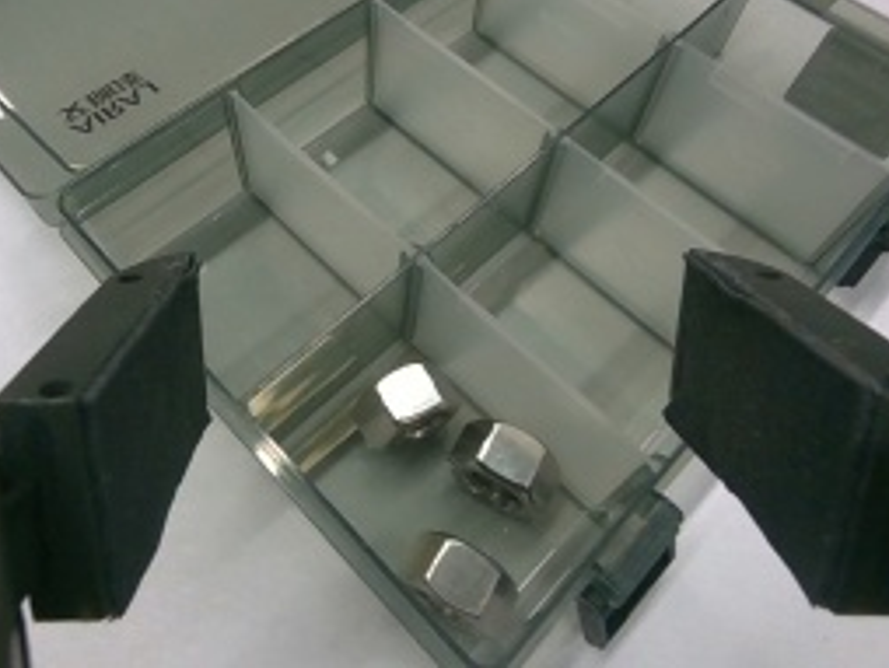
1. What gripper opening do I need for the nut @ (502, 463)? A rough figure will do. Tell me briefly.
Approximately 0.02 metres.
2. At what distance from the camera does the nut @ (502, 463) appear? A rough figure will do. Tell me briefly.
0.16 metres from the camera.
